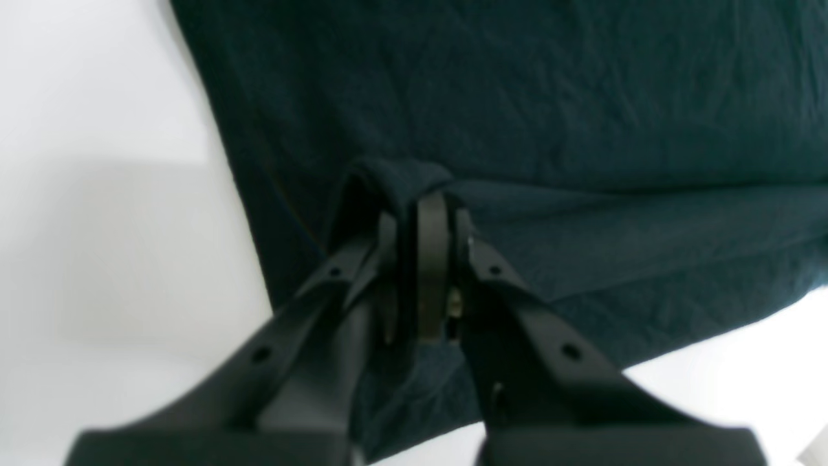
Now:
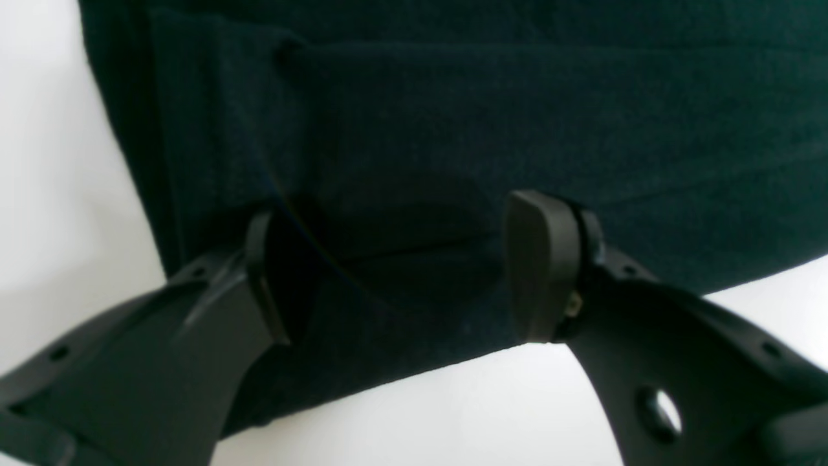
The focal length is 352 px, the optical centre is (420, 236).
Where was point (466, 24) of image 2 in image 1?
[477, 152]
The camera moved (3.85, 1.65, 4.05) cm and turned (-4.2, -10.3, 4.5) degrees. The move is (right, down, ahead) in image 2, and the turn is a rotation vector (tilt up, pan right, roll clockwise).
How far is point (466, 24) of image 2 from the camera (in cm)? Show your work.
Same point in image 1: (477, 152)
Lens distortion: small
Corrected for the turn = (477, 152) rotated by (4.2, 10.3, -4.5) degrees = (538, 112)
Disparity in y = 112 - 24 = 88 px
Pixels from centre = 112 - 236 = -124 px
Depth = (focal length * move down - pixels from centre * move ahead) / disparity = (352 * 1.65 - (-124) * 4.05) / 88 = (580.8 - (-502.2)) / 88 = 1083 / 88 = 12.3 cm
